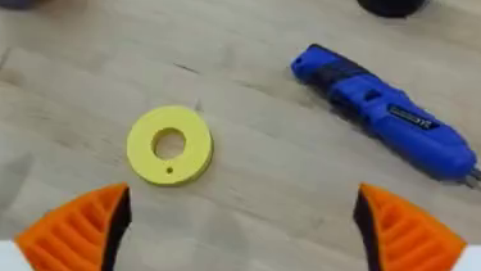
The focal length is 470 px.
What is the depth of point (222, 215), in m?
0.478
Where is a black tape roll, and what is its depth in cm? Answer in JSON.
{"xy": [394, 0], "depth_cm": 52.1}
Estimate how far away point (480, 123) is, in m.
0.492
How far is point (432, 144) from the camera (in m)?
0.444
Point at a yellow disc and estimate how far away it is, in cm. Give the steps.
Pixel: (171, 118)
Opposite edges: (127, 145), (212, 145)
Apparent size = 212 - 127 = 85 px
True size ≈ 9.0 cm
Depth = focal length · true size / apparent size = 470 · 9.0 / 85 = 49.8 cm
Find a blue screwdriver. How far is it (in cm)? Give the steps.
Pixel: (368, 100)
Opposite edges: (380, 139), (410, 98)
Apparent size = √((410 - 380)² + (139 - 98)²) = 51 px
True size ≈ 4.9 cm
Depth = focal length · true size / apparent size = 470 · 4.9 / 51 = 45.2 cm
